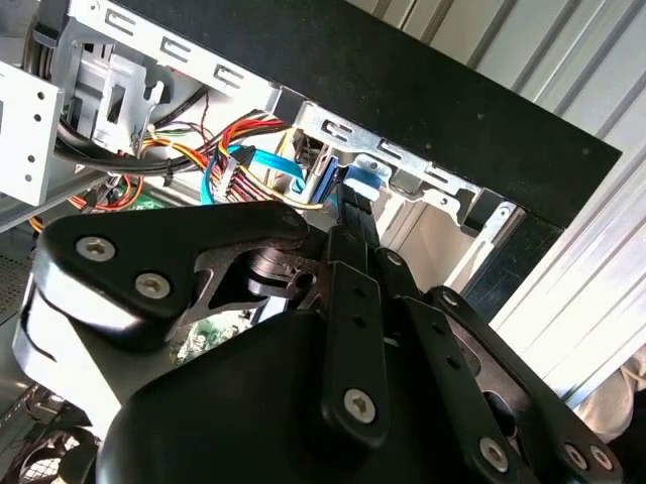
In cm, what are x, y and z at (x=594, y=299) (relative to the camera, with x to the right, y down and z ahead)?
(26.0, 5.7, 37.7)

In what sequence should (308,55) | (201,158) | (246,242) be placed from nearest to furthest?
(246,242) → (308,55) → (201,158)

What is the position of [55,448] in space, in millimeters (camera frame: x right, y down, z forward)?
(-240, 188, 356)

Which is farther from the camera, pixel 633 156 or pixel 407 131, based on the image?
pixel 633 156

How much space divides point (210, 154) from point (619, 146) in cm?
32.1

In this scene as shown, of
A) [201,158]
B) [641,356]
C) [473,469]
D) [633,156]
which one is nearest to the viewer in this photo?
[473,469]

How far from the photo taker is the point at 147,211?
0.087 m

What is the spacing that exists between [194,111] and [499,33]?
243mm

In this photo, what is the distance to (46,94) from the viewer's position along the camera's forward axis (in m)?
0.169

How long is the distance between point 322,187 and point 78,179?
201mm

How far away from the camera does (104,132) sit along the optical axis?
279 millimetres

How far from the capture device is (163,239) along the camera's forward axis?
0.270ft

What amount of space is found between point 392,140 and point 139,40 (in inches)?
4.13

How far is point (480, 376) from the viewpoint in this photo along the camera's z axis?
105mm

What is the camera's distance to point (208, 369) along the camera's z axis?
0.067 meters

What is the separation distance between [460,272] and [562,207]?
0.165ft

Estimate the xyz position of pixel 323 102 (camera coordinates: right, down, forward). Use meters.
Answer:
(0.001, -0.052, 0.152)

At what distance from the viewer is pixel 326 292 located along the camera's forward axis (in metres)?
0.091

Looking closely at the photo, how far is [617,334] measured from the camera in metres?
0.388

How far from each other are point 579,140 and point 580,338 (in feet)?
1.060

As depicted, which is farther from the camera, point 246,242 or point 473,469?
point 246,242

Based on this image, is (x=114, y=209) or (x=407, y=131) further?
(x=114, y=209)

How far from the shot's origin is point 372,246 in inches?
5.31
